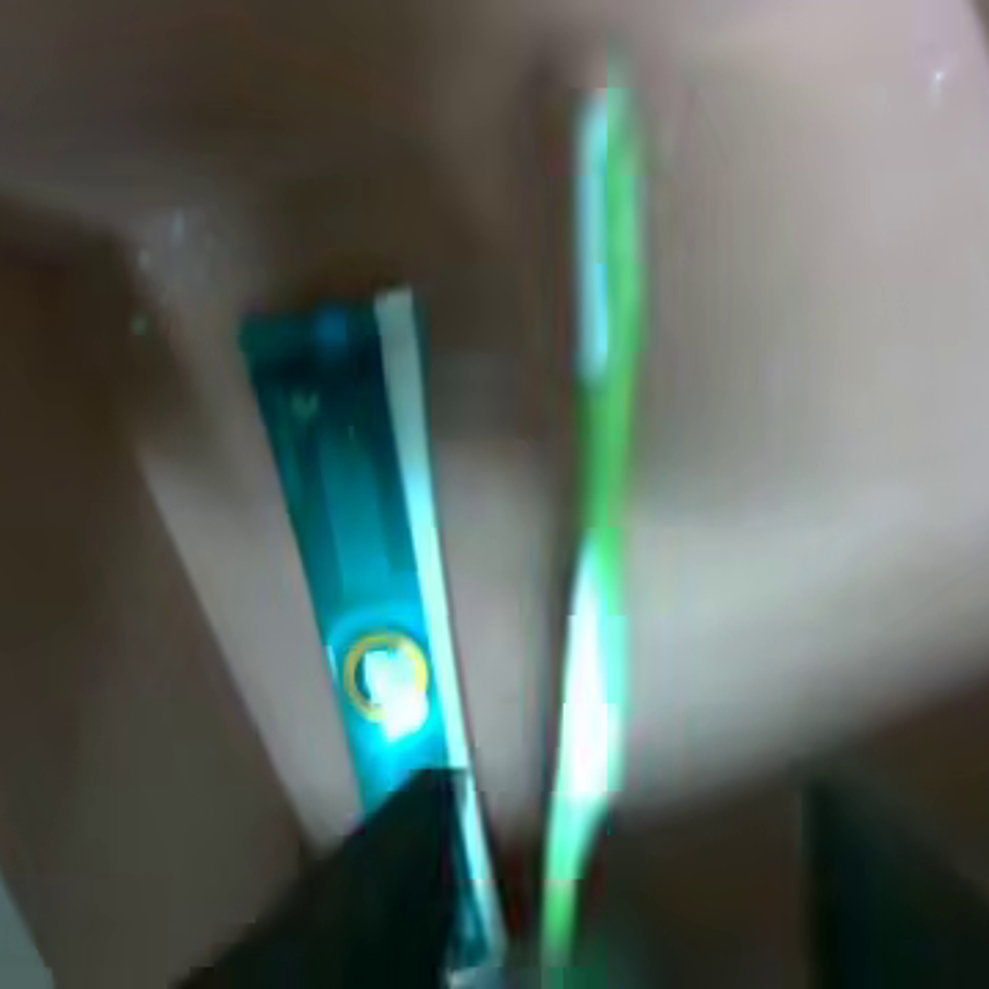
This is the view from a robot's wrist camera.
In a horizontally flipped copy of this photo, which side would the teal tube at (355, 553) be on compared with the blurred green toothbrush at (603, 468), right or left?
right
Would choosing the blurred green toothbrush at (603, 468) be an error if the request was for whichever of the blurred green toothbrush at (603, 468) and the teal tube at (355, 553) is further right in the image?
no
